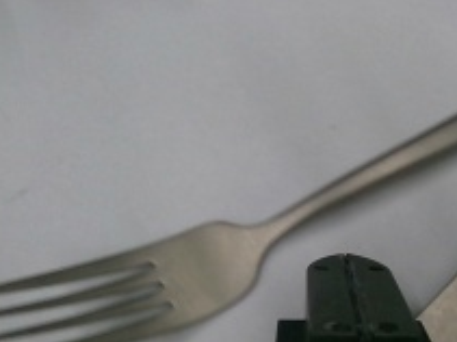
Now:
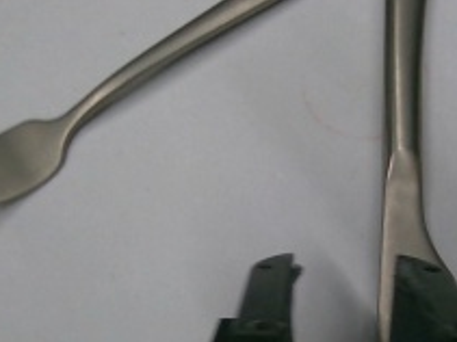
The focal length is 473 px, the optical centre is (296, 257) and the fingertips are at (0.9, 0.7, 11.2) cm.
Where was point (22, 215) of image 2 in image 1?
out of view
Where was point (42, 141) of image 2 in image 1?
[232, 252]
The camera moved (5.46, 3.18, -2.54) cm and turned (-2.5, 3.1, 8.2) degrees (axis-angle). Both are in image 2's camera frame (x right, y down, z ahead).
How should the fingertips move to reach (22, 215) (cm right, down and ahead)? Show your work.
In image 1: out of view, so can't triangulate
Estimated depth: about 13.8 cm
Right of the camera = (x - centre x) * depth / focal length = (22 - 296) * 13.8 / 473 = -8.0 cm
Down from the camera = (y - centre y) * depth / focal length = (215 - 257) * 13.8 / 473 = -1.2 cm
From the fingertips = (right, down, depth) - fingertips = (-8.0, -1.2, 13.8) - (0.9, 0.7, 11.2) = (-8.9, -1.9, 2.6) cm
Is that point where the fingertips would close? no
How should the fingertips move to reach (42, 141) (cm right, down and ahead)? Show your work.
In image 1: (232, 252)
Lens distortion: small
With the camera's turn undone = (232, 252) rotated by (2.5, -3.1, -8.2) degrees = (204, 242)
Disparity in x = 204 - 42 = 162 px
Pixels from centre = 204 - 296 = -92 px
Depth = (focal length * move right - pixels from centre * move ahead) / disparity = (473 * 5.46 - (-92) * (-2.54)) / 162 = (2582.58 - 233.68) / 162 = 2348.9 / 162 = 14.5 cm
Right of the camera = (x - centre x) * depth / focal length = (42 - 296) * 14.5 / 473 = -7.8 cm
Down from the camera = (y - centre y) * depth / focal length = (141 - 257) * 14.5 / 473 = -3.6 cm
From the fingertips = (right, down, depth) - fingertips = (-7.8, -3.6, 14.5) - (0.9, 0.7, 11.2) = (-8.7, -4.3, 3.3) cm
Is that point where the fingertips would close? no
